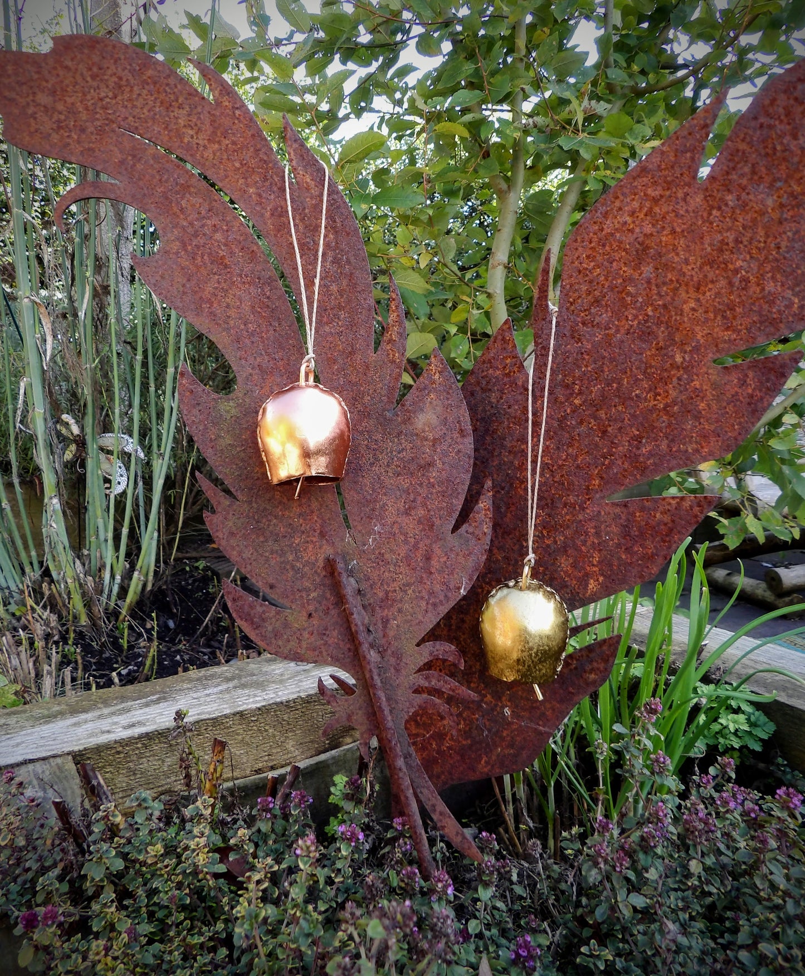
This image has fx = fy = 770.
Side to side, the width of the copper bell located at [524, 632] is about 5 cm.
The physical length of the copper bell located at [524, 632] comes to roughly 8 cm.
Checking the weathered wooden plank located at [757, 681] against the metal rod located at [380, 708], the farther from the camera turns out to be the weathered wooden plank.
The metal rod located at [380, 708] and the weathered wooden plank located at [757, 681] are 37 cm apart.
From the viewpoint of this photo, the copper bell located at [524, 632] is 44 cm away.
